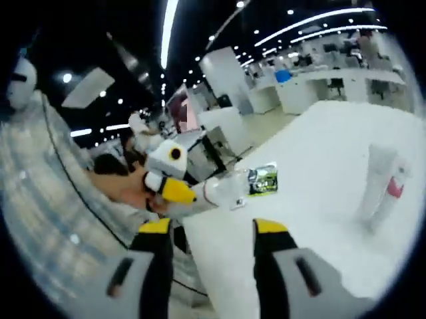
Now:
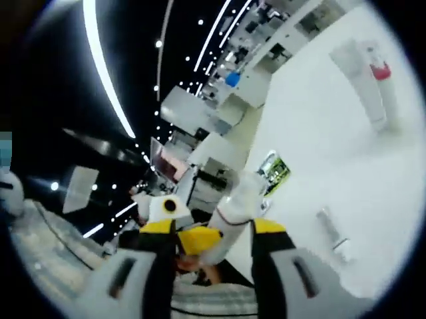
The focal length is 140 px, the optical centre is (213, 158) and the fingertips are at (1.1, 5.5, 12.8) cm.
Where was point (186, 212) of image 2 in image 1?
[183, 168]
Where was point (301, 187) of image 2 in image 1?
[276, 209]
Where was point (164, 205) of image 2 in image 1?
[170, 152]
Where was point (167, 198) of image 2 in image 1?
[175, 146]
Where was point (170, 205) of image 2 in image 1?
[175, 153]
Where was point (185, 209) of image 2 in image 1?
[185, 164]
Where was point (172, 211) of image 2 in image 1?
[175, 159]
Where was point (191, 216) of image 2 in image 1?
[184, 173]
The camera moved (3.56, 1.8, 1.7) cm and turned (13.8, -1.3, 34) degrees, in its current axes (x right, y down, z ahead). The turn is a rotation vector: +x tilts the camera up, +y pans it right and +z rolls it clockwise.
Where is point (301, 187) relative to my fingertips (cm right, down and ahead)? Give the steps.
Match in image 1: (276, 209)
Lens distortion: too large to triangulate
Estimated depth ≈ 27.9 cm
Right of the camera ≈ 21.0 cm
Down from the camera ≈ 7.0 cm
Offset = (right, down, depth) - fingertips = (21.0, 7.0, 27.9) - (1.1, 5.5, 12.8) = (19.9, 1.5, 15.1) cm
Between the fingers? no
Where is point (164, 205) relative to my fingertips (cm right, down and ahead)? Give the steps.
Match in image 1: (170, 152)
Lens distortion: too large to triangulate
Estimated depth ≈ 21.3 cm
Right of the camera ≈ -8.1 cm
Down from the camera ≈ 7.7 cm
Offset = (right, down, depth) - fingertips = (-8.1, 7.7, 21.3) - (1.1, 5.5, 12.8) = (-9.2, 2.2, 8.5) cm
Between the fingers? no
